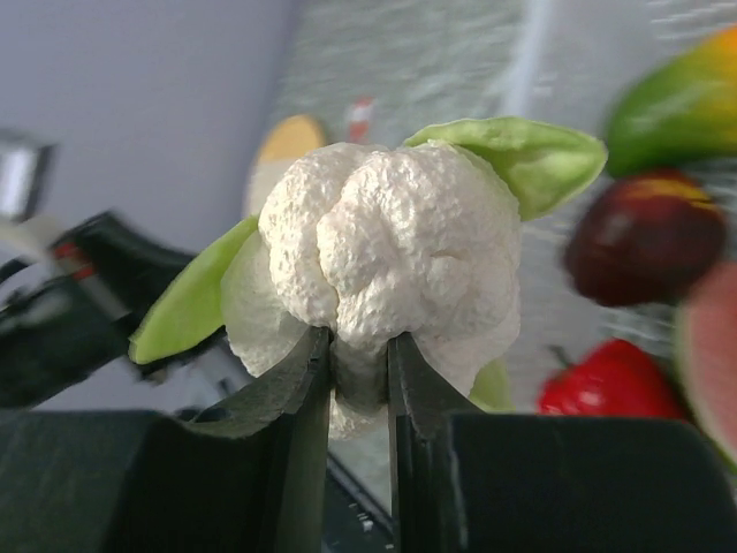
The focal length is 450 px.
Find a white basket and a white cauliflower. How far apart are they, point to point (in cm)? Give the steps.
White basket: pixel (584, 48), depth ≈ 27.8 cm
White cauliflower: pixel (377, 244), depth ≈ 12.1 cm
Difference in the image plane ≈ 18.4 cm
Depth difference = 27.8 - 12.1 = 15.7 cm
Distance = √(difference in the image plane² + depth difference²) = √(18.4² + 15.7²) = 24.2 cm
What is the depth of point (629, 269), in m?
0.241
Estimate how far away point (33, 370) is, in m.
0.251
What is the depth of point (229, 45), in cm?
72.1
